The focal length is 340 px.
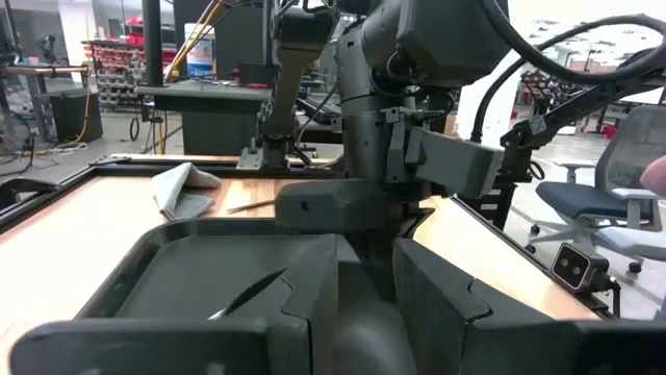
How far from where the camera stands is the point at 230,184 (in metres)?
0.695

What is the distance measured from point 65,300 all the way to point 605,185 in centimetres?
287.7

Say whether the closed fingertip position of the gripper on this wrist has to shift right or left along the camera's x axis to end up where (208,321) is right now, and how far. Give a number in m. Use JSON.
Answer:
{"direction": "left", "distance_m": 0.024}

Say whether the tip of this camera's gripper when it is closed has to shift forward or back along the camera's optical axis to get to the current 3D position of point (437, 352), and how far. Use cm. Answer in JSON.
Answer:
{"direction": "back", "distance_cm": 3.7}

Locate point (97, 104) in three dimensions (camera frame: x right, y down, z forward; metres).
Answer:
(-2.604, -0.942, 3.640)

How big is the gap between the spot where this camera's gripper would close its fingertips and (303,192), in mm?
91

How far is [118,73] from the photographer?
175.75 inches

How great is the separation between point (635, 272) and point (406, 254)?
2.871m

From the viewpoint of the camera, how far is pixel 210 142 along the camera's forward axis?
1.777 metres

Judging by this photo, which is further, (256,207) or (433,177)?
(256,207)

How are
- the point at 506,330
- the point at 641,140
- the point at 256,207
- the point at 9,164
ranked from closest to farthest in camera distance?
the point at 506,330 < the point at 256,207 < the point at 641,140 < the point at 9,164

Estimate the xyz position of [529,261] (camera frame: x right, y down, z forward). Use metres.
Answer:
(0.279, 0.102, 0.483)

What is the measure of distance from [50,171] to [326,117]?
289.9 cm

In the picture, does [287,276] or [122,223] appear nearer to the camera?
[287,276]

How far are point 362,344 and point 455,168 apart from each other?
0.183 metres

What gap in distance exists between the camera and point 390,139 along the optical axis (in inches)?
9.41

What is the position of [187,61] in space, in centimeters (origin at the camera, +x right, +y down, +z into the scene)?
(-55.6, -48.4, 125.8)

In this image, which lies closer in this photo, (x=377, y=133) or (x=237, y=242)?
(x=377, y=133)

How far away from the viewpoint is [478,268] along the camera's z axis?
1.511 ft

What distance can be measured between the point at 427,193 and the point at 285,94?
42.5cm

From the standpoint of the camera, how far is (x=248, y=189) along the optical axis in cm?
67.7

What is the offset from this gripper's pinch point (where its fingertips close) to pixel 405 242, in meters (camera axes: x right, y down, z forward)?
(0.010, -0.004, -0.010)

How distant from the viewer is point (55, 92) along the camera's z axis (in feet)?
11.401

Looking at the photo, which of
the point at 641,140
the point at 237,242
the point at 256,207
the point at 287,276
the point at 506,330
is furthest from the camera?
the point at 641,140

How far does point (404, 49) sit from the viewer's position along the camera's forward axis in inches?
7.46

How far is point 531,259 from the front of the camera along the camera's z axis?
1.598 ft

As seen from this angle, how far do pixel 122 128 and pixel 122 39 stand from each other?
3.928 feet
